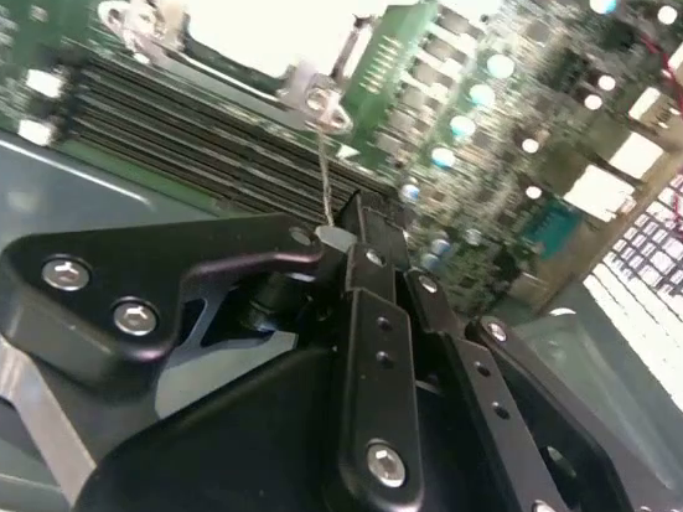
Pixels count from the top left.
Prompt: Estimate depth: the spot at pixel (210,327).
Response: Approximately 11 centimeters

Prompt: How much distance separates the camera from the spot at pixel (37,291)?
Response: Approximately 7 centimeters

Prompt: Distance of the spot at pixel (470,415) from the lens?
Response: Approximately 8 centimeters

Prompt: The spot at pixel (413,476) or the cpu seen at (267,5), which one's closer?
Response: The spot at pixel (413,476)

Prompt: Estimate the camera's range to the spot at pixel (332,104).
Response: Approximately 20 centimeters

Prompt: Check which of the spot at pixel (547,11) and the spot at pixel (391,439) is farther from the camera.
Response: The spot at pixel (547,11)

